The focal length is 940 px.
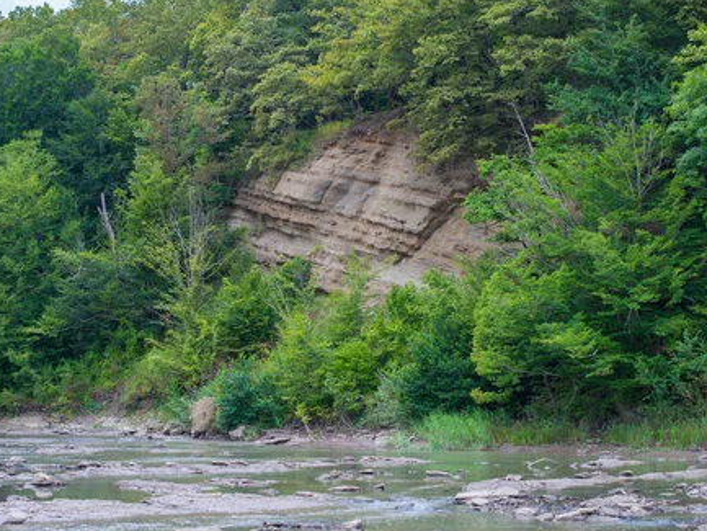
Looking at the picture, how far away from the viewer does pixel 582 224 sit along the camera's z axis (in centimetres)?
2585

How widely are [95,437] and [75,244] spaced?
1650 cm

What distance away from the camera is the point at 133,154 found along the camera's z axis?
2065 inches

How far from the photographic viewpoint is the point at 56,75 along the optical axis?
54798mm

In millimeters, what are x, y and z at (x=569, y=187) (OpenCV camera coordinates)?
(6089, -2214, 26545)

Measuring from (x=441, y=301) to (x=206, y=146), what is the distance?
2317 centimetres

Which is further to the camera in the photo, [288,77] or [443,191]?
[288,77]

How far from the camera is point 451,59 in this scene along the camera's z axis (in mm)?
32800

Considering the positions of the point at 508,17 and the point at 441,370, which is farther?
the point at 508,17

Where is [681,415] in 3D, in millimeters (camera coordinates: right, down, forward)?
(8072, 3694, 23056)

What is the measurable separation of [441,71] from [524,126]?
369 cm

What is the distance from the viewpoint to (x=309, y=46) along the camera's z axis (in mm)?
44143

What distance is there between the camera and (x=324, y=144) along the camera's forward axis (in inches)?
1728

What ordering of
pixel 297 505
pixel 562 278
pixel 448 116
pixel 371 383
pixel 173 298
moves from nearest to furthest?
pixel 297 505, pixel 562 278, pixel 371 383, pixel 448 116, pixel 173 298

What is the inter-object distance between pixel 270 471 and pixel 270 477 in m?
1.25

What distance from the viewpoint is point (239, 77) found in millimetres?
46258

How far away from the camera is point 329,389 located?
29.2 m

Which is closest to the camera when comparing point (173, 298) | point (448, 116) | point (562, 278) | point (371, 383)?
point (562, 278)

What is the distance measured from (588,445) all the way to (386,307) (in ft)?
33.5

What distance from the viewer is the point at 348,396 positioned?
29.0 metres

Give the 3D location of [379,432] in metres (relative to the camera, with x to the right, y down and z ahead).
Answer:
(0.77, 4.91, 27.70)

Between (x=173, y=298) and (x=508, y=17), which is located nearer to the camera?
(x=508, y=17)

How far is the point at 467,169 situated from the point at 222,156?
16.6m
